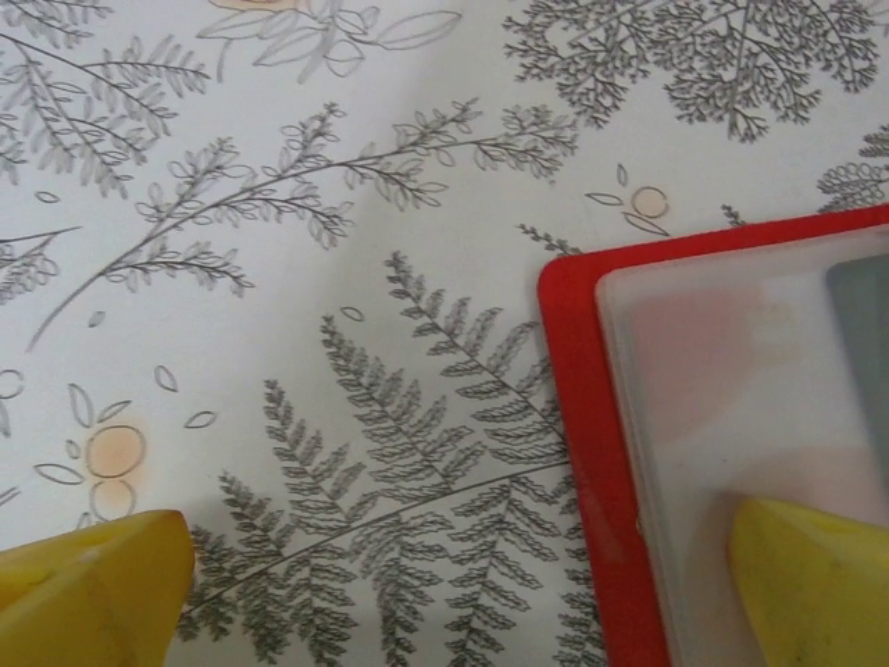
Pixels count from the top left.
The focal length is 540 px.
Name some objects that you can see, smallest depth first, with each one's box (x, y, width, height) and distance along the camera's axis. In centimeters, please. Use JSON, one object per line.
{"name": "red plastic tray", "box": [539, 204, 350, 463], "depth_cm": 10.0}
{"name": "translucent plastic container", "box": [597, 227, 292, 440], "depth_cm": 10.3}

